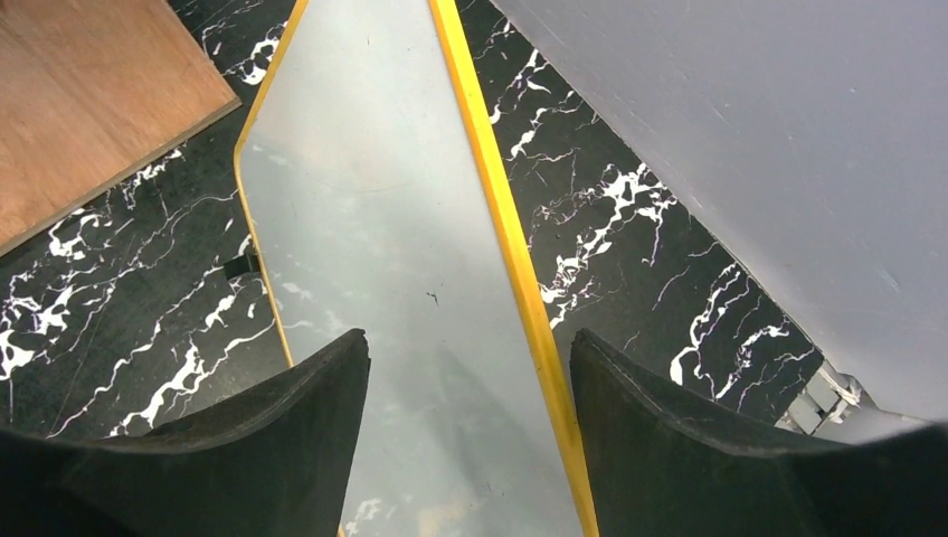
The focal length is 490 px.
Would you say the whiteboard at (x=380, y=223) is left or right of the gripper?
left
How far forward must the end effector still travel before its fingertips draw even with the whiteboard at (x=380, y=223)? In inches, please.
2.1 inches
